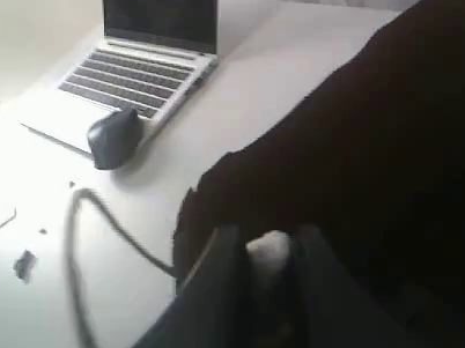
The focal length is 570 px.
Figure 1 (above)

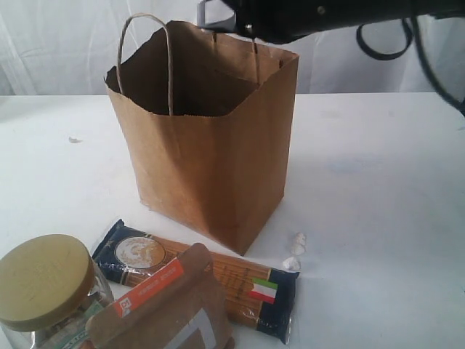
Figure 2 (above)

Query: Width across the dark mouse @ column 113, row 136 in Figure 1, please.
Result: 0.08 m
